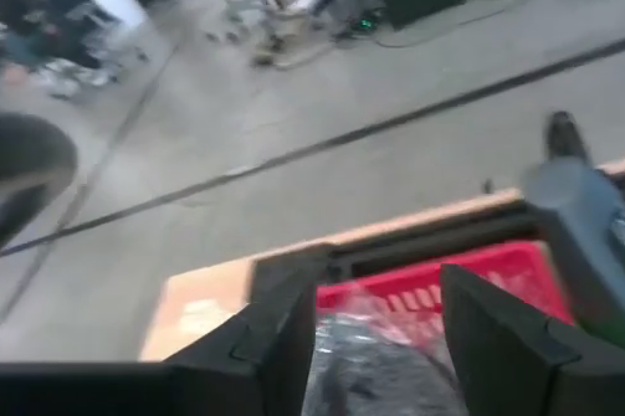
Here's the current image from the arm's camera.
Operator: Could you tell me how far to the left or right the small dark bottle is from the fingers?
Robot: Probably 75 mm to the right.
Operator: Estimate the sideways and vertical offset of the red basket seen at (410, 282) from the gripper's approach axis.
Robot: Shift 19 mm to the right and 41 mm down.
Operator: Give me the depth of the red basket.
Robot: 192 mm from the camera.
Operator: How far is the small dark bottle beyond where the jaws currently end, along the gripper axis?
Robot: Close to 16 mm.
